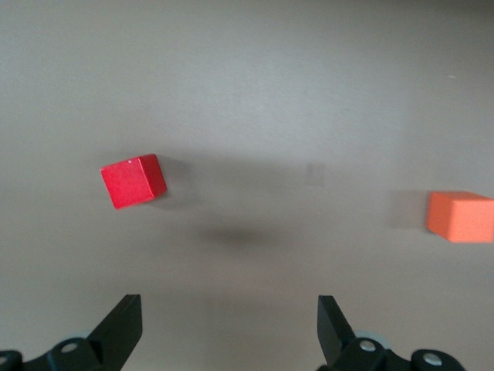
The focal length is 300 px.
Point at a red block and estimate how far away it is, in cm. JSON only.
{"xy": [134, 181], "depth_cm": 33.2}
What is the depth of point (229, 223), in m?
0.391
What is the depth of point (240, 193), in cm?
38.3
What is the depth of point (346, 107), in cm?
36.1
